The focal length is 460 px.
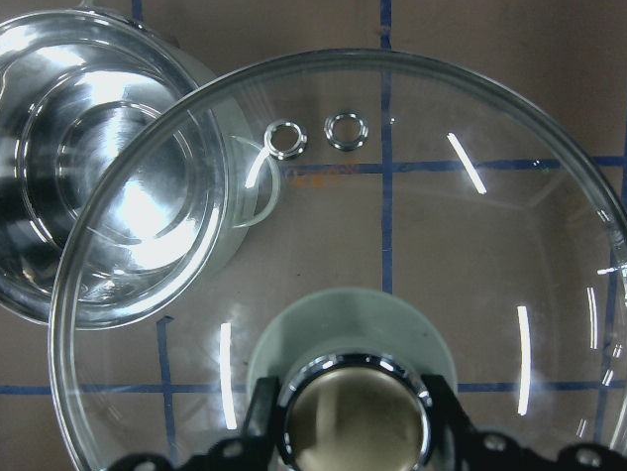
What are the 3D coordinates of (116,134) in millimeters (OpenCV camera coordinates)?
(-187, -96, 436)

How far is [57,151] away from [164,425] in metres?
0.301

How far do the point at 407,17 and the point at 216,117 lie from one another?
239 mm

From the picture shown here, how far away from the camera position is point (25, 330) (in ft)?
1.677

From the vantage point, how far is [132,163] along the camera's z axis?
192mm

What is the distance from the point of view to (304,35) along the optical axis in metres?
0.444

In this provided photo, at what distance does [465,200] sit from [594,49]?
191 mm

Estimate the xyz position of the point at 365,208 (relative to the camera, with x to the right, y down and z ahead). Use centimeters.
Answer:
(5.4, -2.7, 46.6)

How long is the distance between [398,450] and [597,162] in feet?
1.422

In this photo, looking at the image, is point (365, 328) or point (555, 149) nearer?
point (365, 328)

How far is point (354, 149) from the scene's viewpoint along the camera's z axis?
0.398m

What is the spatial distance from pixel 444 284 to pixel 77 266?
369 mm

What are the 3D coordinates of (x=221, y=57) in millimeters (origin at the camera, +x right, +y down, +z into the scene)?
(-91, -176, 451)

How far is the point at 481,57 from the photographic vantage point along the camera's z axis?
0.438 meters

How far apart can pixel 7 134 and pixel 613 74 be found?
563mm

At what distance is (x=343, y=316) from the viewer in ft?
0.506

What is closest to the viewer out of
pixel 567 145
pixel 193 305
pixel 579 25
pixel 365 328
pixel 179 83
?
pixel 365 328

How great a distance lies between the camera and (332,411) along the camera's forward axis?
0.129 metres

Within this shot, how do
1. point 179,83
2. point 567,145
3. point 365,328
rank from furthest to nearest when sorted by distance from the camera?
point 179,83
point 567,145
point 365,328

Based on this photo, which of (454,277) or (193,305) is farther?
(193,305)

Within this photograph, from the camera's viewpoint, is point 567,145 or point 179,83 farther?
point 179,83

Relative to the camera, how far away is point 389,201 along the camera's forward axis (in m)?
0.463

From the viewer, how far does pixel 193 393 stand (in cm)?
49.7
